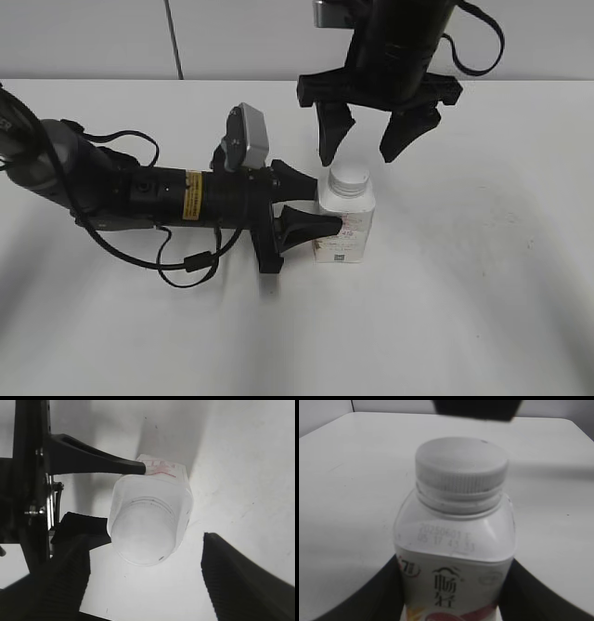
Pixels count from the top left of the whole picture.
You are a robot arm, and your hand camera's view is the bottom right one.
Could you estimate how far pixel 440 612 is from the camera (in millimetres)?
103

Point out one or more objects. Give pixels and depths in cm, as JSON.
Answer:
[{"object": "dark date code", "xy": [445, 542], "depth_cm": 8.8}]

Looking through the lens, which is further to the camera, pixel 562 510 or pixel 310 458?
pixel 310 458

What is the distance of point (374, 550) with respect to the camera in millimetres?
215

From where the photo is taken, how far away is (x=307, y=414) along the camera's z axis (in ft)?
1.665

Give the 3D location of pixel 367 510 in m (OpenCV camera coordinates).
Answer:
(-0.093, 0.009, 0.268)

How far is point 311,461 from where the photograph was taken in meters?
0.380

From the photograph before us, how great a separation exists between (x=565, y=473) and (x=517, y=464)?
0.070m

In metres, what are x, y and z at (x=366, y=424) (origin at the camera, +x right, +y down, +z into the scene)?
(-0.195, -0.191, 0.554)

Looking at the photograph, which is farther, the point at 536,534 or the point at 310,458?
the point at 310,458

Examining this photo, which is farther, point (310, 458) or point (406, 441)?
point (406, 441)

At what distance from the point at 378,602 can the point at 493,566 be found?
4.3cm

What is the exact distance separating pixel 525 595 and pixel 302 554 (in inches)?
8.12

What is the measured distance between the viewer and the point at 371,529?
0.785 ft

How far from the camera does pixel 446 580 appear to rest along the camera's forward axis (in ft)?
0.304

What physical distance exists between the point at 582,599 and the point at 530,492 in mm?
153

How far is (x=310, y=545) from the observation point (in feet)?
0.718

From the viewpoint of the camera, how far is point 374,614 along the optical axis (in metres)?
0.071
